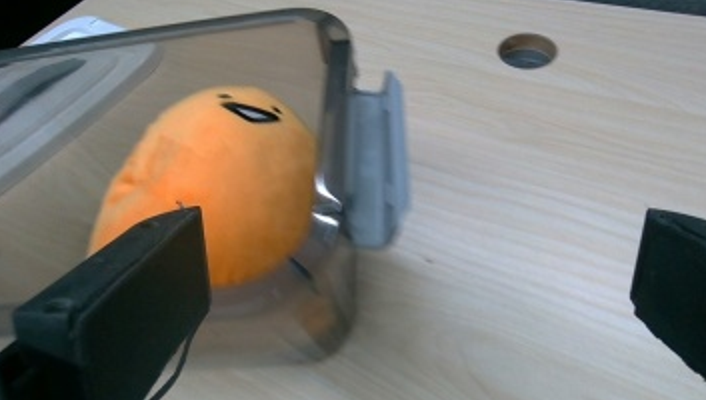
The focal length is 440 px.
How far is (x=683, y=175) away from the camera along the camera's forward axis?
0.270m

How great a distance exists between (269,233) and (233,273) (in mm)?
23

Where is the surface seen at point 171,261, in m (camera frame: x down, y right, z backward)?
(0.010, -0.030, -0.074)

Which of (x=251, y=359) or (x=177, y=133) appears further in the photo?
(x=251, y=359)

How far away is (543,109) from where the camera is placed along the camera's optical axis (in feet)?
1.067

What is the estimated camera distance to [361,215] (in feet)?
0.562

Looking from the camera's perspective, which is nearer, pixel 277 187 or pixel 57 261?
pixel 277 187

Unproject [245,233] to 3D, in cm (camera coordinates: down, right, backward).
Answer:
(1.4, -4.7, -19.4)

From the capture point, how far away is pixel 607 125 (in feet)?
0.999

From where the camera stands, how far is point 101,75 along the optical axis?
0.266 m

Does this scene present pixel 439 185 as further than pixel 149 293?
Yes

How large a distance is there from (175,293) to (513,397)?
204mm

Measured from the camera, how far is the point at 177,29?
24.1cm

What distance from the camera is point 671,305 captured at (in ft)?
0.241

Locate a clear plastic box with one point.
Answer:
(343,141)

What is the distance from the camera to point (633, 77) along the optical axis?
1.068 feet

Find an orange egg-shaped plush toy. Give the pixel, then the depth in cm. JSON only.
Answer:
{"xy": [211, 187], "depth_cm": 19.3}

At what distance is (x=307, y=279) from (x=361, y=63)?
0.294m

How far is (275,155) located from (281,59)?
0.230ft
